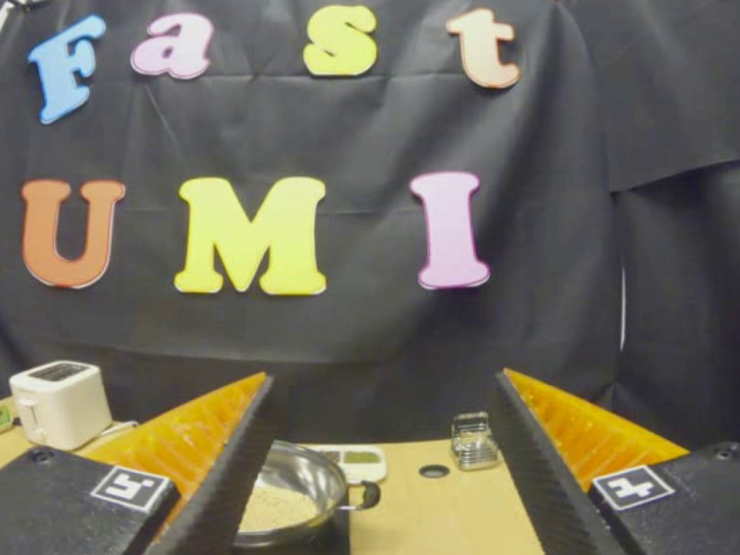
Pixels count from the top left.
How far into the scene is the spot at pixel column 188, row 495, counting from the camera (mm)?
The camera is 83 millimetres from the spot at pixel column 188, row 495.
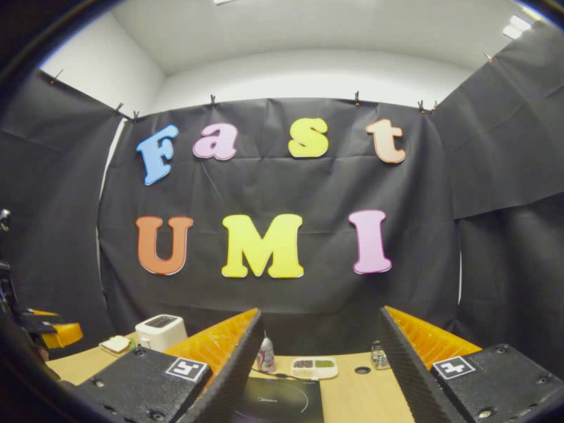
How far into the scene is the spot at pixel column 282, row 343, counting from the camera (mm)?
The camera is 830 millimetres from the spot at pixel column 282, row 343.
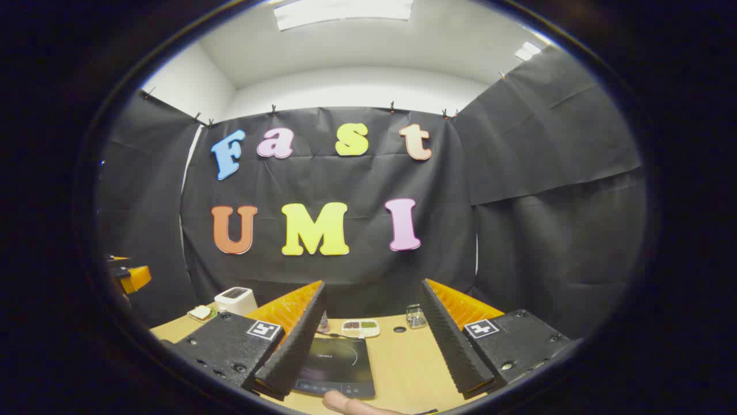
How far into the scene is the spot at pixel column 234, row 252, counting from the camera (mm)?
The camera is 786 millimetres from the spot at pixel column 234, row 252.
